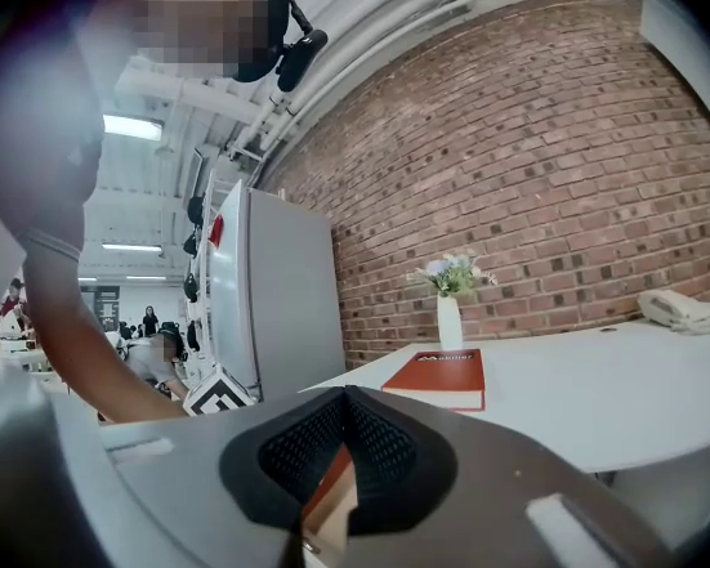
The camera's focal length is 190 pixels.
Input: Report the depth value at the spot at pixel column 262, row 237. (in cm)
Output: about 76 centimeters
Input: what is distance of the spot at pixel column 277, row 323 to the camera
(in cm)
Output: about 75 centimeters
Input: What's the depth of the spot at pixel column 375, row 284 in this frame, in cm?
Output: about 99 centimeters
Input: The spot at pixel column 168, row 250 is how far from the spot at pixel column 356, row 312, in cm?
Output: about 554 centimeters
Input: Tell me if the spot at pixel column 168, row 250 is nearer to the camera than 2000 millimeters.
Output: no
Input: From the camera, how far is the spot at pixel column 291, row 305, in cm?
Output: about 83 centimeters
